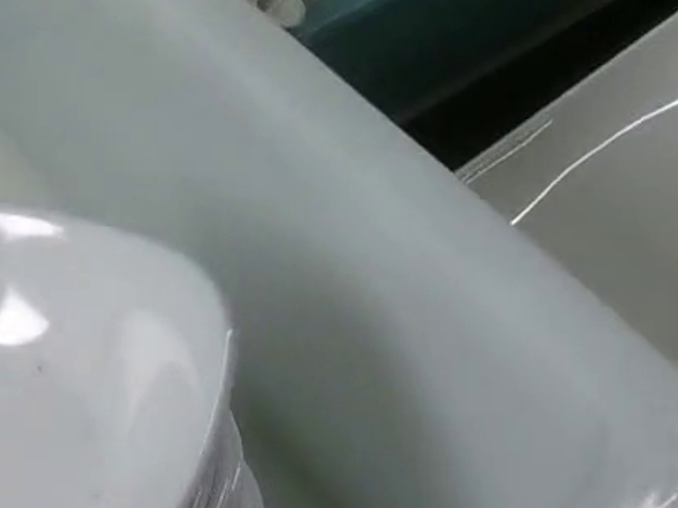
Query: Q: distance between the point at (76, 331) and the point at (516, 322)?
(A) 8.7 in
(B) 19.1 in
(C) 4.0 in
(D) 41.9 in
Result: C
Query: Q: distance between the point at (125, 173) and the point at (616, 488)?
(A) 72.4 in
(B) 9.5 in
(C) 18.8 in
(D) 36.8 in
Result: B
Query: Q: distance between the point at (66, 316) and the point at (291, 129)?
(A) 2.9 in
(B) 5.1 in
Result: A
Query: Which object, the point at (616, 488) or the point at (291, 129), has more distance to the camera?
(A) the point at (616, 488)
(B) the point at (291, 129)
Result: B
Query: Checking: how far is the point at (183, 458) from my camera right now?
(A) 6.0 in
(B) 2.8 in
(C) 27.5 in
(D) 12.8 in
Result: D
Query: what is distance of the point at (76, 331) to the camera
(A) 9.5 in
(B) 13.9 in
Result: B
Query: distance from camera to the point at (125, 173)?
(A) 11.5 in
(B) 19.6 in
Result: B
